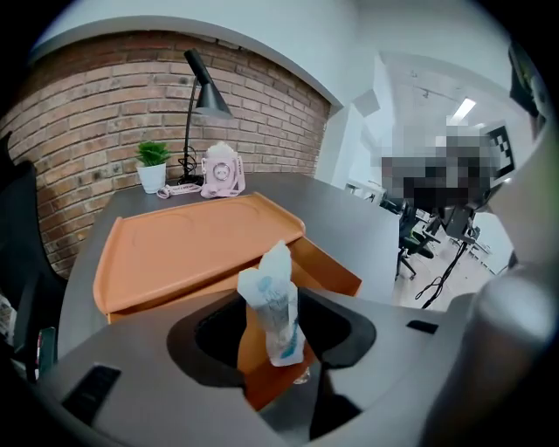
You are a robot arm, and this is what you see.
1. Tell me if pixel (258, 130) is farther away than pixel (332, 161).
nope
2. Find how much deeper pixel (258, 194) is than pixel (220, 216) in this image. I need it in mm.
approx. 73 mm
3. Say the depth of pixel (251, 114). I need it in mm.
approx. 603 mm
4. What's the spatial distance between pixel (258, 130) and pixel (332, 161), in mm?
approx. 756 mm
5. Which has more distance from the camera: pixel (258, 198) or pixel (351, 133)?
pixel (351, 133)
